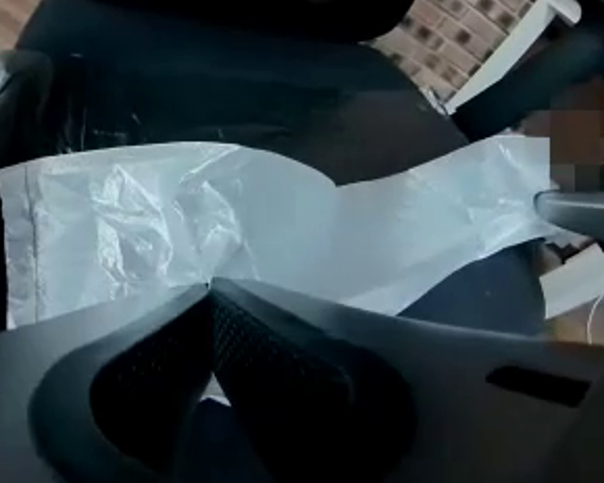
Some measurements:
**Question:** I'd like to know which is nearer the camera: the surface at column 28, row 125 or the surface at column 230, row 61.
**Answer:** surface at column 28, row 125

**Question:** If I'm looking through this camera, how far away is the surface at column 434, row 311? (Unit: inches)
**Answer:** 9.8

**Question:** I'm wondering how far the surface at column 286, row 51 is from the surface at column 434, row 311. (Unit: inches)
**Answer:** 11.0

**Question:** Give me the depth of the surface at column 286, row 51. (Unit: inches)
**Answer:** 11.6

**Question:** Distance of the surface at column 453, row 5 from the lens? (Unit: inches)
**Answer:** 28.2

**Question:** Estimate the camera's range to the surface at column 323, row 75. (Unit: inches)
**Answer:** 12.0

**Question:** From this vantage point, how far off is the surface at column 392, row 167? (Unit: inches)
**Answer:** 10.9

